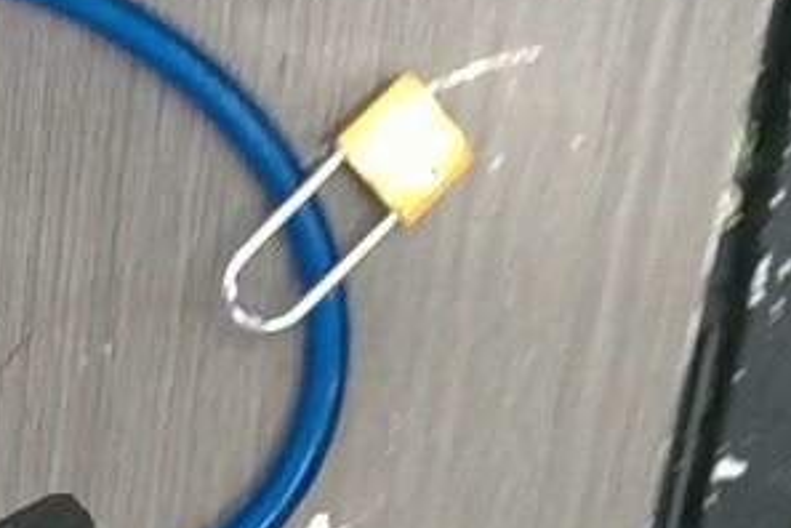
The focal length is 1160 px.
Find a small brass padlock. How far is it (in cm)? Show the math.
Pixel: (408, 153)
Endpoints: (235, 321), (444, 112)
Span in pixels = √((444 − 235)² + (321 − 112)²) = 296 px
Physical span ≈ 7.7 cm
Depth = focal length × physical span ÷ span in pixels = 1160 × 7.7 ÷ 296 = 30.2 cm
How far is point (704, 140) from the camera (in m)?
0.320
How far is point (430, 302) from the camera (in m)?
0.315
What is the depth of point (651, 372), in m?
0.334
